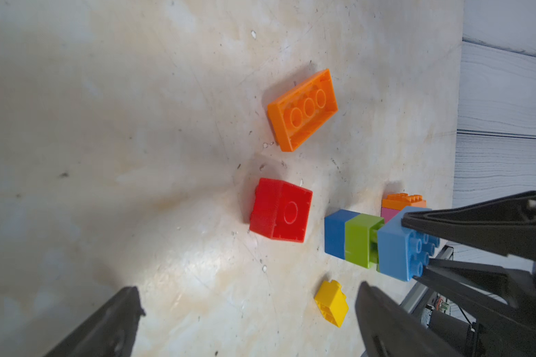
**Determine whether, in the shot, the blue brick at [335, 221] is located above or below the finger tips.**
Above

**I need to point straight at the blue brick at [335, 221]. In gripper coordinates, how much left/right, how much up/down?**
0.078 meters right; 0.042 meters down

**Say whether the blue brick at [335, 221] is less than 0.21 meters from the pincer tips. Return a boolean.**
True

